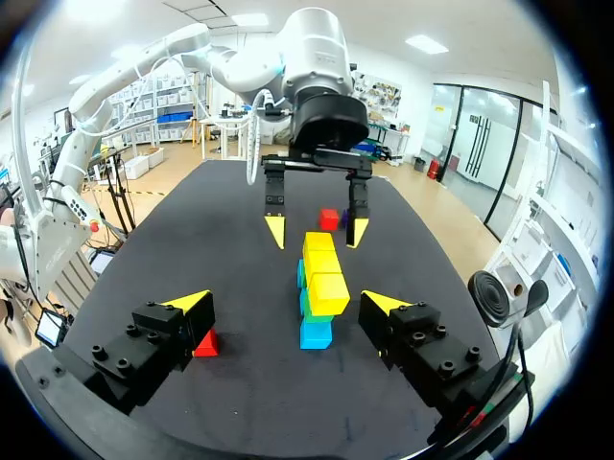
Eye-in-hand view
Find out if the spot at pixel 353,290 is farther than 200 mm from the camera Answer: yes
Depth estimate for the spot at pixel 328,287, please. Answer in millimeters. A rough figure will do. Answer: 175
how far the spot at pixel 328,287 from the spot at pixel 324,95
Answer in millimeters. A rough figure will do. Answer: 174
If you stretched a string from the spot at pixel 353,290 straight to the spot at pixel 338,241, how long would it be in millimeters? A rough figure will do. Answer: 115
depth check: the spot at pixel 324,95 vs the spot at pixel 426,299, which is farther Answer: spot at pixel 426,299
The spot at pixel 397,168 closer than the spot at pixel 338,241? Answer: no
